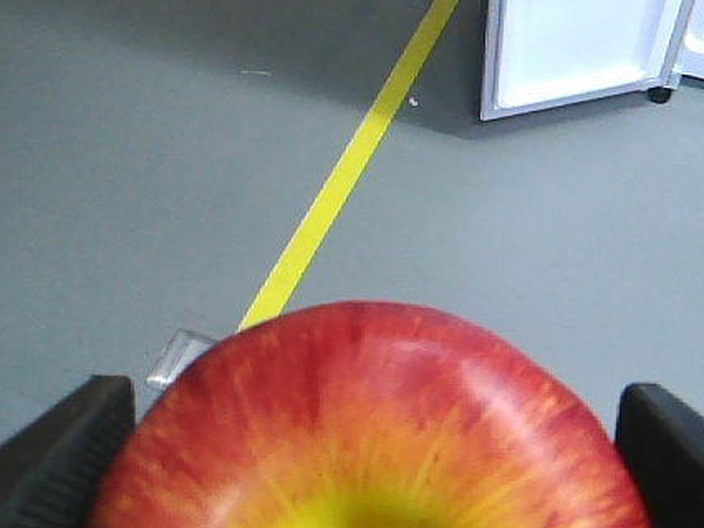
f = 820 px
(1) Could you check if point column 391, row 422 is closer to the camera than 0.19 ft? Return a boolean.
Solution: false
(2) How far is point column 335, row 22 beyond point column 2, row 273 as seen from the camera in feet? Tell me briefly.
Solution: I'd say 1.0 ft.
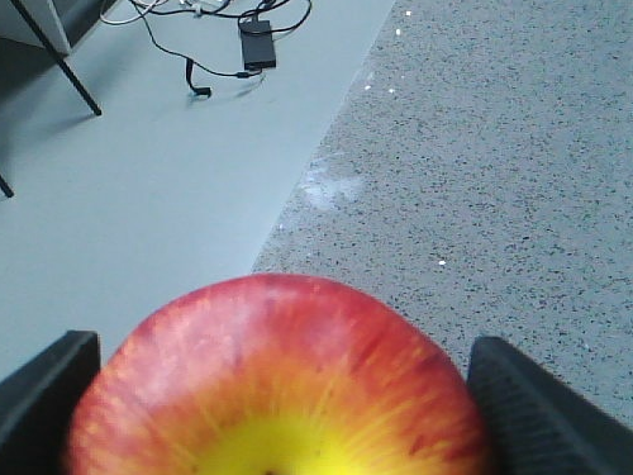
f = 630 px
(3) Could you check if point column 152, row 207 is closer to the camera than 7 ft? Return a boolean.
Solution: true
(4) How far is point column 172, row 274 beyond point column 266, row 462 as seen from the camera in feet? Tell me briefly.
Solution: I'd say 4.5 ft.
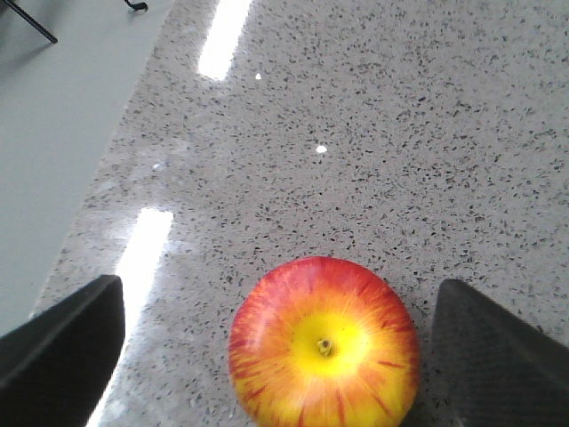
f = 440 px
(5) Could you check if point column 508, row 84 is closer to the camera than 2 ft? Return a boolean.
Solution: true
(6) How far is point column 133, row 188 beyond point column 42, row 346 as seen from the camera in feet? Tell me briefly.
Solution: I'd say 0.6 ft.
